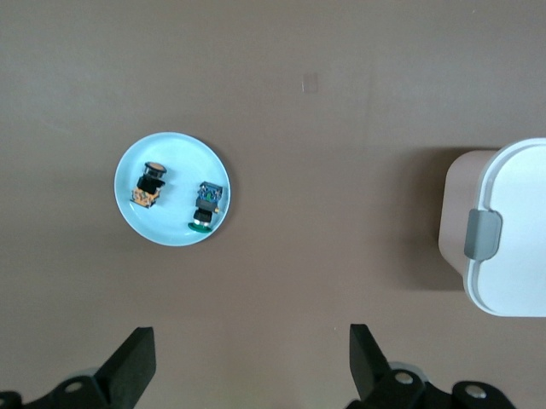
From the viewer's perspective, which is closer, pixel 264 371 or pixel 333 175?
pixel 333 175

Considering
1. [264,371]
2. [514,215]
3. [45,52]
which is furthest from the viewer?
[264,371]

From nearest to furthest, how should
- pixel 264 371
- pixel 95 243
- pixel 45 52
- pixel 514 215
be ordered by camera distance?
pixel 514 215 → pixel 45 52 → pixel 95 243 → pixel 264 371

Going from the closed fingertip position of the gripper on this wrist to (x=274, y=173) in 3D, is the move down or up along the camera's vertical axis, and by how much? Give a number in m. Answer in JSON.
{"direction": "up", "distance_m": 0.119}

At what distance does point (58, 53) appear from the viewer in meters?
0.495

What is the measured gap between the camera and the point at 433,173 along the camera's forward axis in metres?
0.547

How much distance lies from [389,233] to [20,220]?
0.630 metres

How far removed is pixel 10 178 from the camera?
53.8 cm

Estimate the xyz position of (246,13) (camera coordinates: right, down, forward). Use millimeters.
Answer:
(-44, -290, 486)

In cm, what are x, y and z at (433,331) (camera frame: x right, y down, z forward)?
(29.7, 23.1, 61.7)

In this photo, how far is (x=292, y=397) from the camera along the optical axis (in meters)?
0.647

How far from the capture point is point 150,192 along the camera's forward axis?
0.518 metres

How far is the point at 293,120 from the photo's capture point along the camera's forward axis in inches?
20.63

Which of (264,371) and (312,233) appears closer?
(312,233)

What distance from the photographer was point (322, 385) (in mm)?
642

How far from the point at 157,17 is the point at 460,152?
1.702 feet

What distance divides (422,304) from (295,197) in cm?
31.1

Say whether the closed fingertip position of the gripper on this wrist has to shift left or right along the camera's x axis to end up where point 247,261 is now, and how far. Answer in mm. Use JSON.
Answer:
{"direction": "left", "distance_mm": 38}

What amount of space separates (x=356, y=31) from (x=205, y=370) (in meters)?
0.645

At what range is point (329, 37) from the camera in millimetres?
496

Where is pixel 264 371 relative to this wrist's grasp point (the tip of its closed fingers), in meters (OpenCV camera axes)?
(-0.011, 0.253, 0.468)

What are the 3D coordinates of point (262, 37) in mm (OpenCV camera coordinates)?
(-20, -258, 495)

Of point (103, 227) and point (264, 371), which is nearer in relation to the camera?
point (103, 227)

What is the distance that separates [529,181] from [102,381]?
474 mm

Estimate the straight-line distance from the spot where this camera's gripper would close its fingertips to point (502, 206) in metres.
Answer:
0.384

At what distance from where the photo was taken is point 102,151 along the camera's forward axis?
531mm

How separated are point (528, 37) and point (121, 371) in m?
0.666
